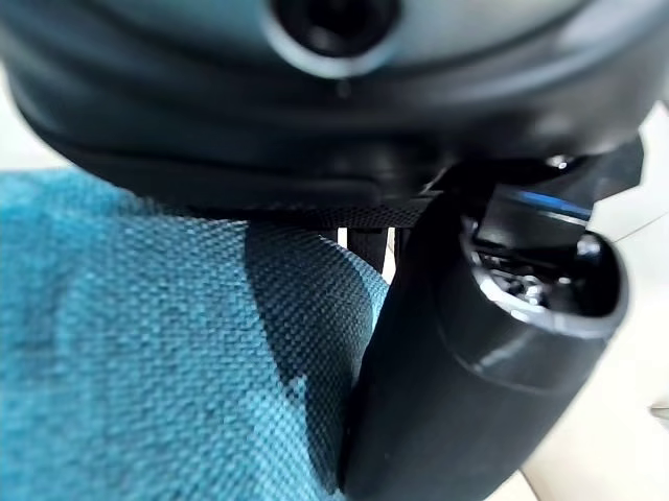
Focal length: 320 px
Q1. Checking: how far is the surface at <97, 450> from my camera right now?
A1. approx. 51mm

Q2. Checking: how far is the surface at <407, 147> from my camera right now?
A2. approx. 53mm

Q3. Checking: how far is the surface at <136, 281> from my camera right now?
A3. approx. 63mm

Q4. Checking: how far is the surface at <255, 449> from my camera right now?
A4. approx. 62mm

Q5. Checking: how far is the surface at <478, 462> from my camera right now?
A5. approx. 66mm

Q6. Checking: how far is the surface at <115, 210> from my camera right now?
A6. approx. 69mm

